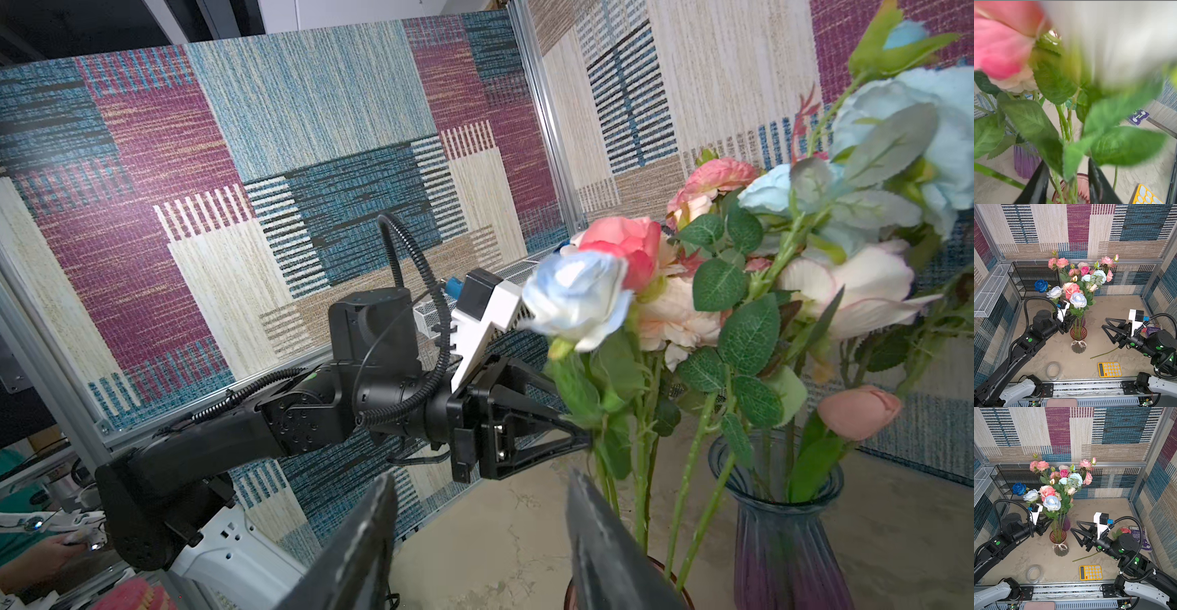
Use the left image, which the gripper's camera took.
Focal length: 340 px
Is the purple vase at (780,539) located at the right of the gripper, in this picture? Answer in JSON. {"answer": true}
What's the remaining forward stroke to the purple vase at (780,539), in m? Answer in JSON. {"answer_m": 0.128}
